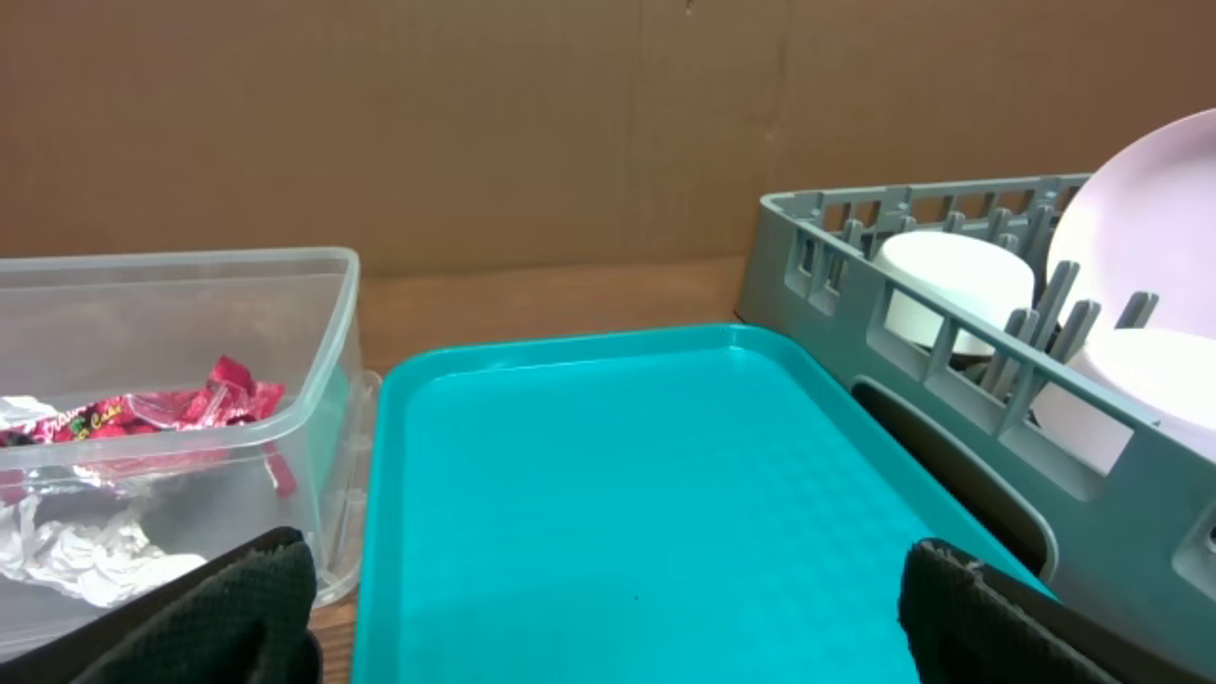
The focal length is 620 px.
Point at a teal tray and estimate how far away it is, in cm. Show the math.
Position in the image: (652, 512)
Edges: (371, 504), (958, 504)
Span in pixels = 958 - 371 = 587 px
True span ≈ 30.4 cm
Depth = focal length * true span / span in pixels = 620 * 30.4 / 587 = 32.1 cm
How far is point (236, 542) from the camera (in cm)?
26.4
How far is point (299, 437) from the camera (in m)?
0.235
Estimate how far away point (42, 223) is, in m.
0.500
